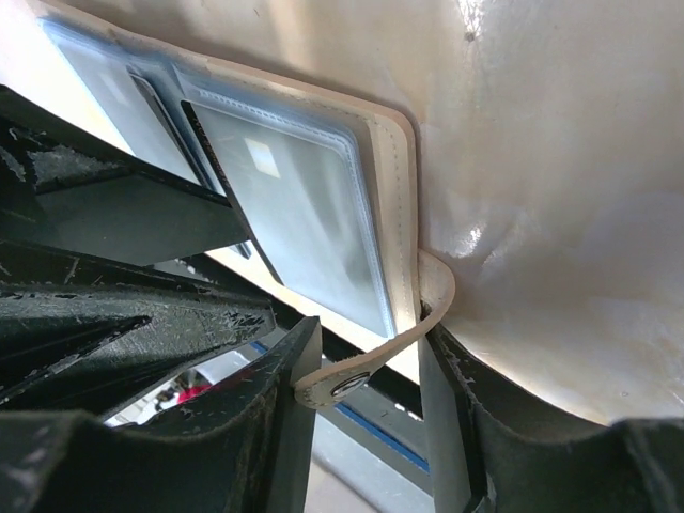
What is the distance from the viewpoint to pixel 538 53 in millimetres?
65

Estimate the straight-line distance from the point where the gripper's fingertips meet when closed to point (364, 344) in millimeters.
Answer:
58

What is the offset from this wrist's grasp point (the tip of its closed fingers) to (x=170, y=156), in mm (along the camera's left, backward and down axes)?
(72, -27, -58)

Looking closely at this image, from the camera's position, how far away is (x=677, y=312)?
0.08 metres

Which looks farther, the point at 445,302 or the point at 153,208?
the point at 153,208

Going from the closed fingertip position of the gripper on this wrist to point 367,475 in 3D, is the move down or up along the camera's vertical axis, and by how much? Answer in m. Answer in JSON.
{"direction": "down", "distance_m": 0.181}

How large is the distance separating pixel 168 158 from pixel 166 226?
35 mm

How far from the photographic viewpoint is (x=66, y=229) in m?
0.15

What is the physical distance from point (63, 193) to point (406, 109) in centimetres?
10.7

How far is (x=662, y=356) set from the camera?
0.287 feet

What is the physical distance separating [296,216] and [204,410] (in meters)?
0.08

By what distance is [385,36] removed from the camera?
8.3 centimetres

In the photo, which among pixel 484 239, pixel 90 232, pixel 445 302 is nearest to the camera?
pixel 484 239

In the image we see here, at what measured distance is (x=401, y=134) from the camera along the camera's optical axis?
9.2 cm

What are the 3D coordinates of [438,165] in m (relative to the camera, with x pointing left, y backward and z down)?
(-0.020, -0.095, -0.019)

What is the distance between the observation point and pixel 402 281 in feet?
0.43

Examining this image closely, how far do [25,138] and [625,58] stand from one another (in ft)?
0.46

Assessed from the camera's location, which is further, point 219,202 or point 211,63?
point 219,202

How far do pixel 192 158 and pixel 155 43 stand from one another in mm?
39

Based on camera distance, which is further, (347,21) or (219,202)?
(219,202)

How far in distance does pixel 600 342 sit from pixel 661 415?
0.94 inches

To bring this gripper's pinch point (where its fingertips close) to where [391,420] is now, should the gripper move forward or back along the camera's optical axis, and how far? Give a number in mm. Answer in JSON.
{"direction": "forward", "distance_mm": 106}

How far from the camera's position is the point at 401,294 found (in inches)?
5.43

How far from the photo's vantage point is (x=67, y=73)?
0.22m

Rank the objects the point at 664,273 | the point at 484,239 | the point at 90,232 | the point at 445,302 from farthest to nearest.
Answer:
the point at 90,232
the point at 445,302
the point at 484,239
the point at 664,273

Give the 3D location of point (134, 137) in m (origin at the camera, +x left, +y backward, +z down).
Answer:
(0.081, -0.189, -0.047)

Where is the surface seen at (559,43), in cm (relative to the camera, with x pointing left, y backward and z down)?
(-3.0, -6.2, -3.0)
